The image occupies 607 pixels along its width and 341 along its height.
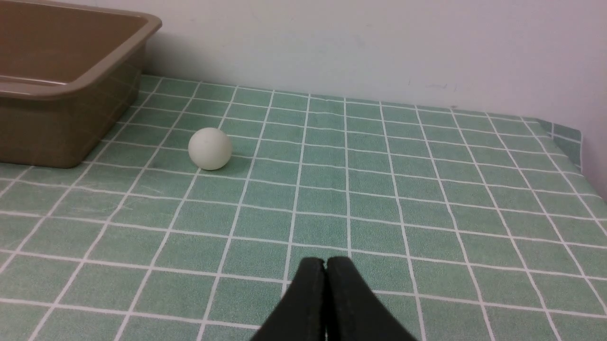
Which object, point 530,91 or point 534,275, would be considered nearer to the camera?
point 534,275

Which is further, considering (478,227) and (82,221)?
(478,227)

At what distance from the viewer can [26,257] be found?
306 millimetres

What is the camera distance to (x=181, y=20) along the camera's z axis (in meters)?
0.55

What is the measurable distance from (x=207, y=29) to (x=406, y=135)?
285 millimetres

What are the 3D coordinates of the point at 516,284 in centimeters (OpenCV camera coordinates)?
(15.8, 8.3, 33.6)

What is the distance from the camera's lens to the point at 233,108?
53.2cm

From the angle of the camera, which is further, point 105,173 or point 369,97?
point 369,97

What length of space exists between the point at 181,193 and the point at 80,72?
253 millimetres

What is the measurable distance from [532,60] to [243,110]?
0.38 m

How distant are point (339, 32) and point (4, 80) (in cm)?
40.6

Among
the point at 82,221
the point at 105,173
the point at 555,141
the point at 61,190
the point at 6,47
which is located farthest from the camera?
the point at 555,141

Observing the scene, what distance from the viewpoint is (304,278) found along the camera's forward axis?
101 millimetres

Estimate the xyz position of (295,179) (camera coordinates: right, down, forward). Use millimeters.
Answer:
(-17, 1, 422)

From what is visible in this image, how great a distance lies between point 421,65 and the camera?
0.56m

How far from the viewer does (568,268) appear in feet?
1.17

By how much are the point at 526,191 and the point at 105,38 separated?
49.6 cm

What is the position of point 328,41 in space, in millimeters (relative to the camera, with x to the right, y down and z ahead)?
(20, -176, 552)

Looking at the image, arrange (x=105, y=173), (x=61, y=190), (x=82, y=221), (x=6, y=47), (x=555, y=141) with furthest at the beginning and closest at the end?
(x=555, y=141) → (x=6, y=47) → (x=105, y=173) → (x=61, y=190) → (x=82, y=221)

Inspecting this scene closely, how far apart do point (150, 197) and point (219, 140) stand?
79 millimetres

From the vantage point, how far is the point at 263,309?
0.29 metres

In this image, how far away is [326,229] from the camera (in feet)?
1.20

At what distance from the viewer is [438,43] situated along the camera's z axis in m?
0.55
